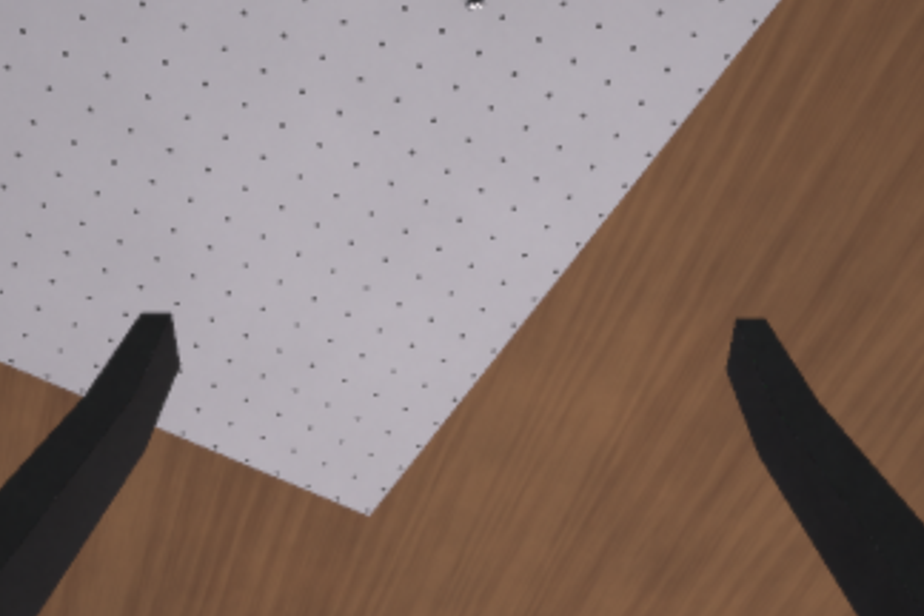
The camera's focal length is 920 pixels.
Image vertical correction to aim the fingers at the point at <845, 355> = Down
required lateral move for the point at <777, 514> = Right
end effector to the point at <777, 514> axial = 20.7 cm
left/right shift for the point at <845, 355> = 17.4 cm right
